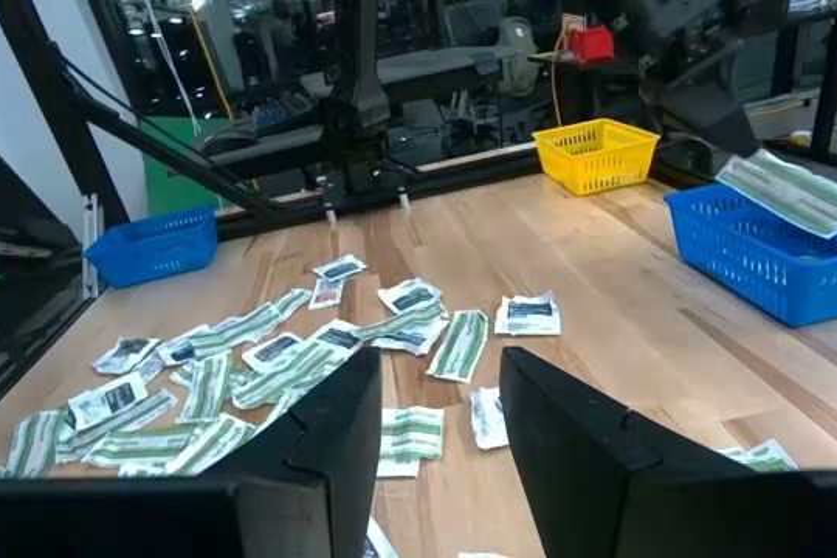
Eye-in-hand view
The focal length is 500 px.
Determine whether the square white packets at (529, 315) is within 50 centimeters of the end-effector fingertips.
Yep
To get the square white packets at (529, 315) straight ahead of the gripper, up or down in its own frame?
Down
